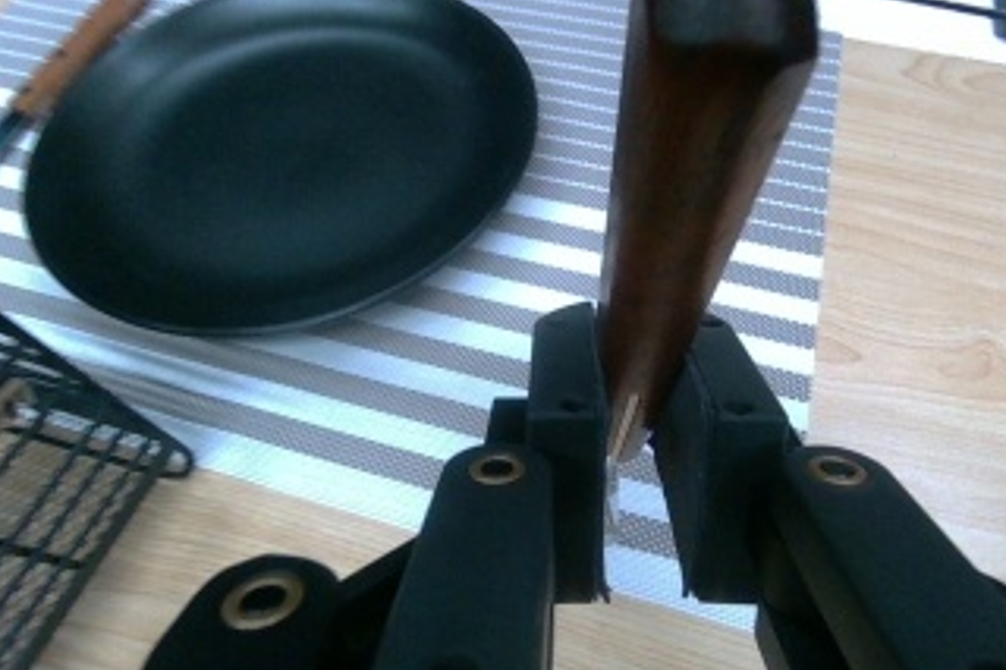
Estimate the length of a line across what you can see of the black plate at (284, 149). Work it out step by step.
Physical span ≈ 21.0 cm
Opposite edges: (30, 222), (534, 85)
Span in the image = √((534 - 30)² + (222 - 85)²) = 522 px
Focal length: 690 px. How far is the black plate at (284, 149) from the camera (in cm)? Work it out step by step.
Distance from the camera = focal length × physical span / span in the image = 690 × 21.0 / 522 = 27.8 cm
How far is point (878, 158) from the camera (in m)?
0.309
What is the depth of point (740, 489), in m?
0.079
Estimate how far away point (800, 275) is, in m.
0.276
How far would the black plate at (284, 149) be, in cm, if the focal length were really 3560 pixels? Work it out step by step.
Distance from the camera = focal length × physical span / span in the image = 3560 × 21.0 / 522 = 143.2 cm
